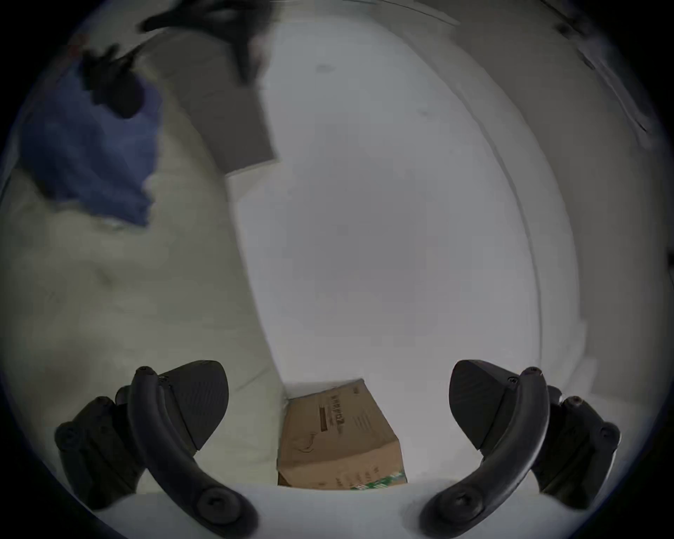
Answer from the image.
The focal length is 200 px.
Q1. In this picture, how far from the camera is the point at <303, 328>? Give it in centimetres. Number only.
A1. 113.0

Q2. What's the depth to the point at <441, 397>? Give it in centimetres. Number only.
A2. 117.2

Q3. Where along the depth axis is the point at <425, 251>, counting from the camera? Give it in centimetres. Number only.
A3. 125.5

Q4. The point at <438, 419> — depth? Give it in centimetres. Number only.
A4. 115.3

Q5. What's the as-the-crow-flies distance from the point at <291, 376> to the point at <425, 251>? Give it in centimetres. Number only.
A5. 118.2

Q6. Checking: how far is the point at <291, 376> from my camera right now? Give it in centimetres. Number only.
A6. 109.7

